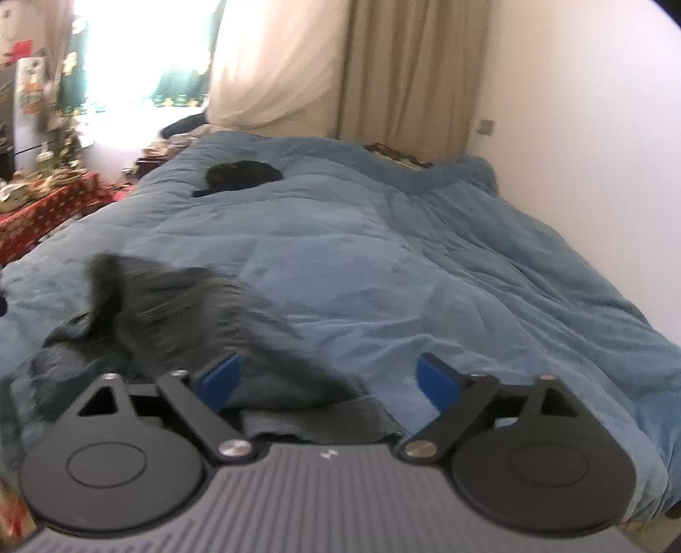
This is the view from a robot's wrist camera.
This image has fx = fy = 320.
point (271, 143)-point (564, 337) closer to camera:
Point (564, 337).
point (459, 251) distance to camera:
3.1 feet.
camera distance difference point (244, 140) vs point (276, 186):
1.5 feet.
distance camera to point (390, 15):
4.4 feet.
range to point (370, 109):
5.6 feet.
